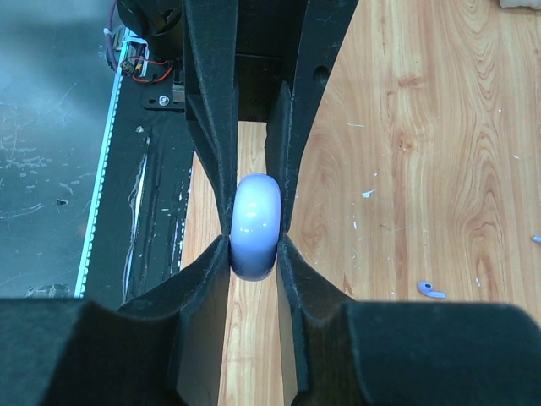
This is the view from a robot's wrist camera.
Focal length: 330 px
- distance from camera to pixel (184, 335)?
- 6.4 centimetres
- Looking at this photo, what's the depth of pixel (144, 86)?
- 46.1 centimetres
- Tell me the distance between pixel (184, 335) and pixel (71, 216).
- 43.6 centimetres
- Can you tell how far pixel (71, 216) is from the camera?
- 42.7 centimetres
- Depth estimate for pixel (482, 81), please.
- 43.2 centimetres
- If you stretched a string from pixel (482, 81) straight to pixel (144, 86), how long would it be?
- 46.0 centimetres
- Distance of pixel (438, 188) from the lens?
- 40.4 centimetres
- What is the direct line distance between pixel (46, 148) and pixel (476, 236)?
- 57.0 centimetres
